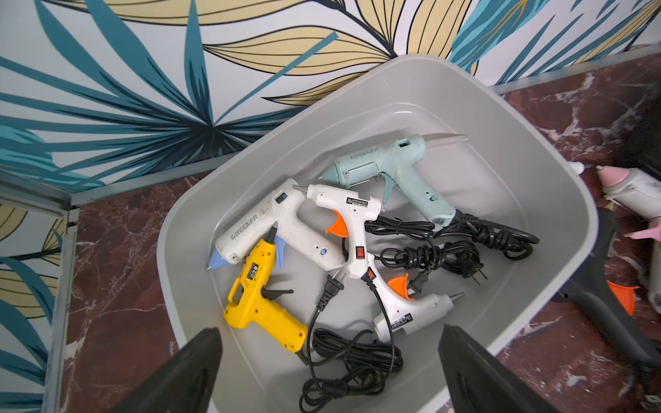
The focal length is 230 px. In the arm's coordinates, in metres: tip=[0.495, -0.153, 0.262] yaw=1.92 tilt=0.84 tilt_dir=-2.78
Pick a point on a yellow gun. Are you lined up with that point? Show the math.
Yellow gun: at (258, 297)
Spot straight below the gripper: (332, 311)
Gap right in the picture ~ -0.095 m
Gap up in the picture ~ 0.016 m
Picture right, in the arm's axes = (cos(yaw), sin(yaw)) = (cos(1.92), sin(1.92)) = (-0.342, 0.940)
Picture up, in the arm's axes = (-sin(yaw), cos(yaw)) = (-0.940, -0.342)
Move = gap right * picture right + gap up * picture up = -0.095 * (-0.342, 0.940) + 0.016 * (-0.940, -0.342) = (0.017, -0.095) m
New position = tip + move = (0.495, -0.153) + (0.017, -0.095) = (0.512, -0.248) m
Distance to move = sqrt(0.017**2 + (-0.095)**2) = 0.097 m
Lined up (within 0.02 m)? 0.097 >= 0.02, so no
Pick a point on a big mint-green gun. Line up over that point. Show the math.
Big mint-green gun: at (394, 167)
Spot straight below the gripper: (332, 311)
Gap right in the picture ~ 0.090 m
Gap up in the picture ~ 0.179 m
Picture right, in the arm's axes = (cos(yaw), sin(yaw)) = (cos(1.92), sin(1.92)) = (-0.342, 0.940)
Picture up, in the arm's axes = (-sin(yaw), cos(yaw)) = (-0.940, -0.342)
Move = gap right * picture right + gap up * picture up = 0.090 * (-0.342, 0.940) + 0.179 * (-0.940, -0.342) = (-0.199, 0.023) m
New position = tip + move = (0.495, -0.153) + (-0.199, 0.023) = (0.296, -0.130) m
Distance to move = sqrt((-0.199)**2 + 0.023**2) = 0.200 m
Already lined up (within 0.02 m)? 0.200 >= 0.02, so no
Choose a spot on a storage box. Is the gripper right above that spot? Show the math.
Storage box: at (519, 143)
Spot straight below the gripper: (332, 311)
Gap right in the picture ~ 0.248 m
Gap up in the picture ~ 0.194 m
Picture right, in the arm's axes = (cos(yaw), sin(yaw)) = (cos(1.92), sin(1.92)) = (-0.342, 0.940)
Picture up, in the arm's axes = (-sin(yaw), cos(yaw)) = (-0.940, -0.342)
Move = gap right * picture right + gap up * picture up = 0.248 * (-0.342, 0.940) + 0.194 * (-0.940, -0.342) = (-0.267, 0.167) m
New position = tip + move = (0.495, -0.153) + (-0.267, 0.167) = (0.228, 0.014) m
Distance to move = sqrt((-0.267)**2 + 0.167**2) = 0.315 m
Lined up (within 0.02 m)? 0.315 >= 0.02, so no
